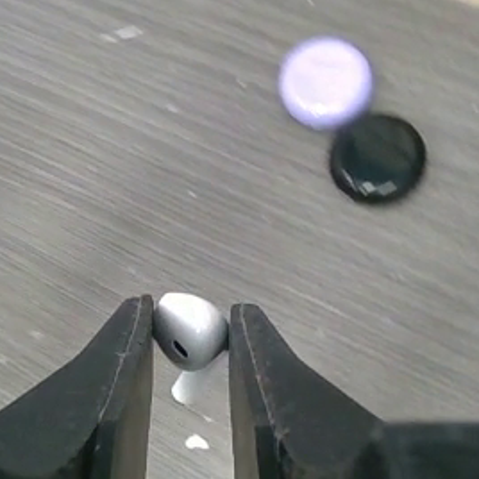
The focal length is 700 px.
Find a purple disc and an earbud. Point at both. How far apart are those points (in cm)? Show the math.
Purple disc: at (324, 77), depth ≈ 36.7 cm
Earbud: at (188, 327), depth ≈ 13.7 cm
Difference across the image ≈ 12.0 cm
Depth difference = 36.7 - 13.7 = 23.0 cm
Distance = √(difference across the image² + depth difference²) = √(12.0² + 23.0²) = 25.9 cm
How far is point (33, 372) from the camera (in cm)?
37.6
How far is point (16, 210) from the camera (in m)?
0.405
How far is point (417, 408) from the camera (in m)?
0.333
